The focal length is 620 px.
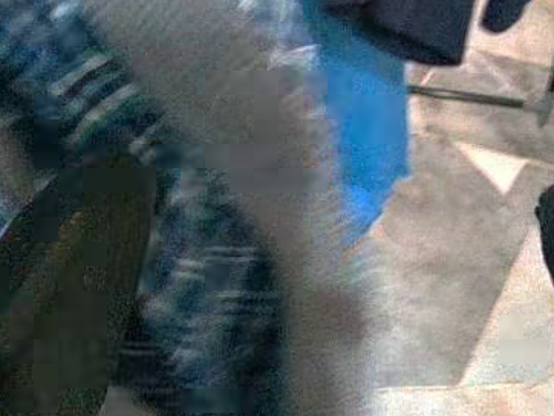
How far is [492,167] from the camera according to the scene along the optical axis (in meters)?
1.069

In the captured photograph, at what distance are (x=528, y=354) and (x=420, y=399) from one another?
6.88 inches

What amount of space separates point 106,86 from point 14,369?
0.234 ft

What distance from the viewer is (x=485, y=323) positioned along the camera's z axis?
2.955 feet

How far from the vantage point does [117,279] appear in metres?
0.087

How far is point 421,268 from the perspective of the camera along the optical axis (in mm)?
954

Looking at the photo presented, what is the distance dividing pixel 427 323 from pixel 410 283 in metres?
0.067

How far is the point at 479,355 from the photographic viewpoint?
873mm

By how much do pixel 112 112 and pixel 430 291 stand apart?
0.860 meters

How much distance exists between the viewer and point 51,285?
0.221 feet

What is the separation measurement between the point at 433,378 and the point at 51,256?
84.9 centimetres

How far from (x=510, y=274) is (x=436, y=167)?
9.09 inches

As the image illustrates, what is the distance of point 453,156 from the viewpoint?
1.091m

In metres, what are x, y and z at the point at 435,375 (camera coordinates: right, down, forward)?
(0.217, 0.228, 0.855)

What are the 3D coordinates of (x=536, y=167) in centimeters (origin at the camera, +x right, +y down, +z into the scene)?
(45.2, -7.0, 105.9)

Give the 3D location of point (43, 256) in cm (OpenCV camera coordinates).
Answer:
(-2.5, 0.5, 6.9)

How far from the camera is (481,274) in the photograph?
0.947 meters

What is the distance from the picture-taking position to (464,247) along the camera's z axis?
978 mm
